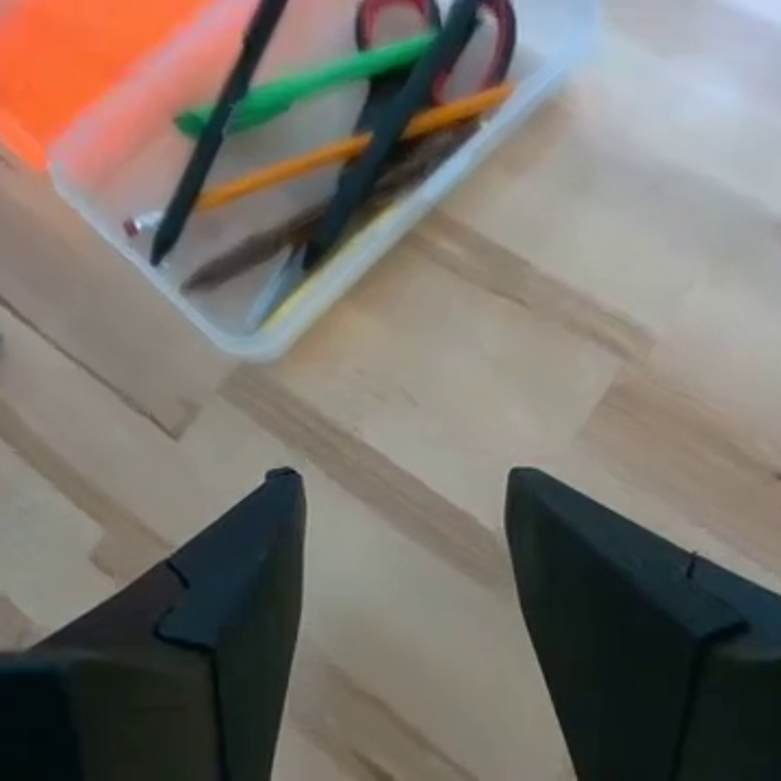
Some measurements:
Prompt: Is the orange pencil on the left or right of the gripper as seen in the photo? Reply in plain English.
Response: Right!

Prompt: In the gripper's frame of reference, is the orange pencil up or down from the jaws' axis, and how much? Reply in plain English.
Response: It's 5.8 cm up.

Prompt: How far must the jaws travel forward to reach the level of the green pen? Reply in plain English.
Response: 24.1 cm in the pointing direction.

